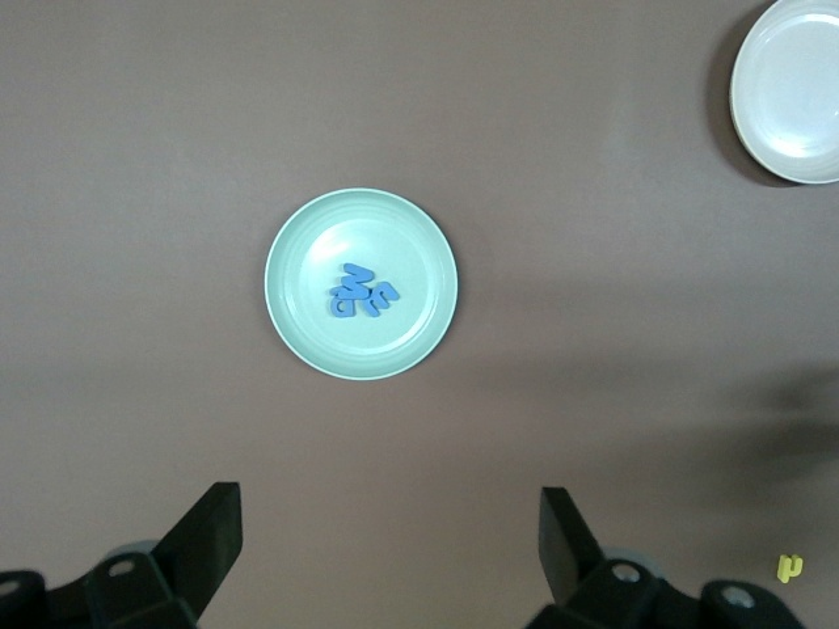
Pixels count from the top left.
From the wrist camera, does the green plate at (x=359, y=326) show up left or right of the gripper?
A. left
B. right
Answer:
A.
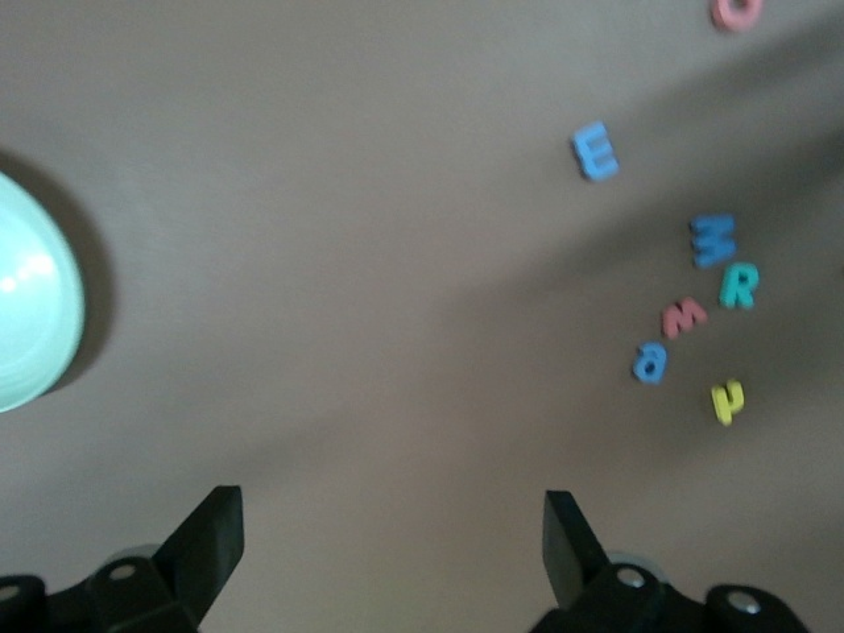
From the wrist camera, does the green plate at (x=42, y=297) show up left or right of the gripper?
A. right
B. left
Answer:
B.
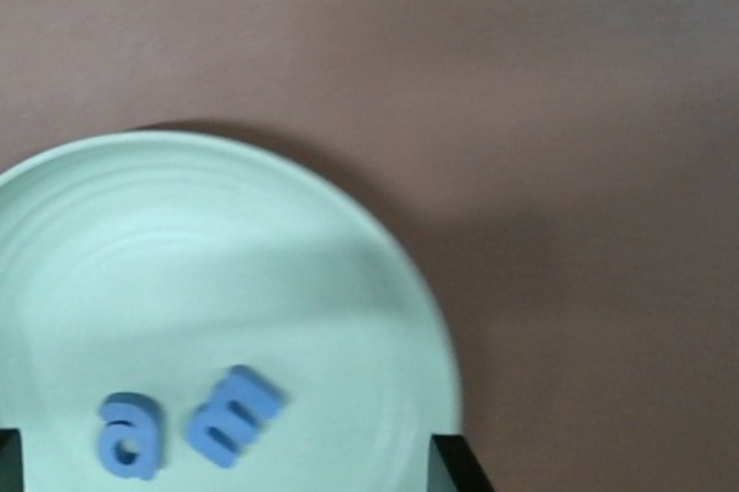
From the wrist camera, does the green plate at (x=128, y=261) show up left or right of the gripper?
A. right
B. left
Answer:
B.
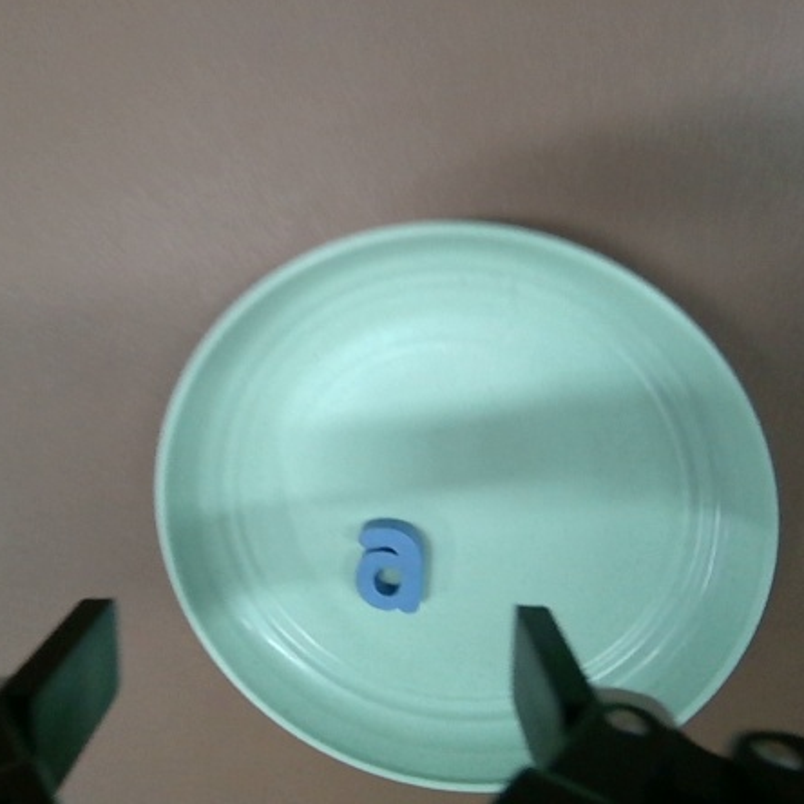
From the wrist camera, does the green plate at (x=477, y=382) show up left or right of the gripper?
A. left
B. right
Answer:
B.
